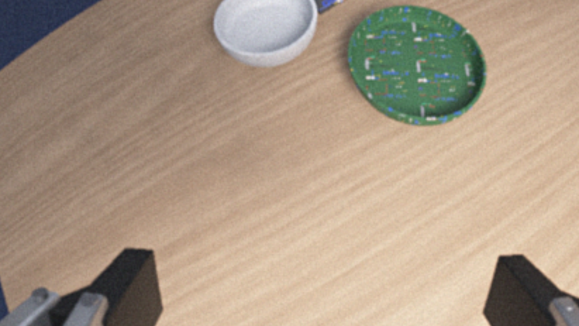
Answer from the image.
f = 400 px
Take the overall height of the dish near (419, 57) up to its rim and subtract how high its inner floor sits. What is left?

20mm

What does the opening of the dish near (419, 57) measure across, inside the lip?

131mm

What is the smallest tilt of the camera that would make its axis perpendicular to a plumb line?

68 degrees

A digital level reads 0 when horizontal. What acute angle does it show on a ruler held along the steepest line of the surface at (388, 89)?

0 degrees

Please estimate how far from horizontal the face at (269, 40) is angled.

0 degrees

